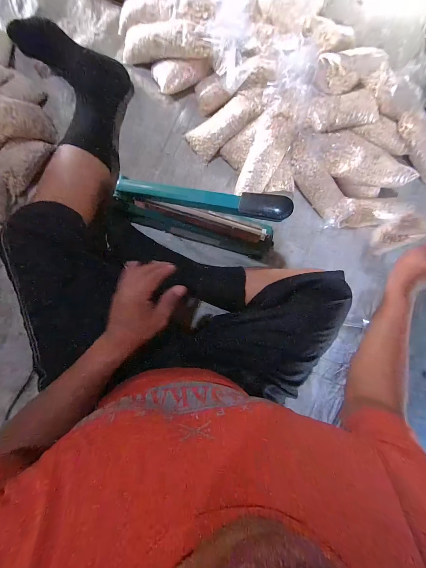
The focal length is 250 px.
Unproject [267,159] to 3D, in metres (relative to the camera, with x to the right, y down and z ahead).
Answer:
(0.132, -0.306, 0.603)

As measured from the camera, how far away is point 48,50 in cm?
54.0

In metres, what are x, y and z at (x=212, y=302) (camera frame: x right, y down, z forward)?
(0.000, 0.047, 0.633)

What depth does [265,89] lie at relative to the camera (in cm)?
59.0

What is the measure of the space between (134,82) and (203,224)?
407 millimetres

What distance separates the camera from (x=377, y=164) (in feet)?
2.045

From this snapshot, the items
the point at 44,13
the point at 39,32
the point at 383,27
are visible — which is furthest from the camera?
the point at 383,27

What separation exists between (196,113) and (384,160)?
19.48 inches

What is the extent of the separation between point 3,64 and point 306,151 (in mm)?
735

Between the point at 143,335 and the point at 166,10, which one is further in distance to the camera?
the point at 166,10

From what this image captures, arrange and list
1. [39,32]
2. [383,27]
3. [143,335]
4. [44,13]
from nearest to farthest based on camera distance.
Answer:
1. [143,335]
2. [39,32]
3. [44,13]
4. [383,27]

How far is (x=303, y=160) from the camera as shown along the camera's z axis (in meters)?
0.633

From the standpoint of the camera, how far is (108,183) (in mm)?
566

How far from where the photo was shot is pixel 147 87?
0.636 meters

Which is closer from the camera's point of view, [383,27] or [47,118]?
[47,118]

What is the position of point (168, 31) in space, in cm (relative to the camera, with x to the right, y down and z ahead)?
(-10.1, -57.1, 55.8)

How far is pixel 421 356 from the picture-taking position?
2.785 ft

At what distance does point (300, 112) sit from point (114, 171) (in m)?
0.474

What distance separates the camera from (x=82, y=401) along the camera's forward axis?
14.27 inches

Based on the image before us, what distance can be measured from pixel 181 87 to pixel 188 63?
0.165 ft

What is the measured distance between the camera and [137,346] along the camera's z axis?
1.314 feet

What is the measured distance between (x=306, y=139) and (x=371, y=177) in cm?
19.5
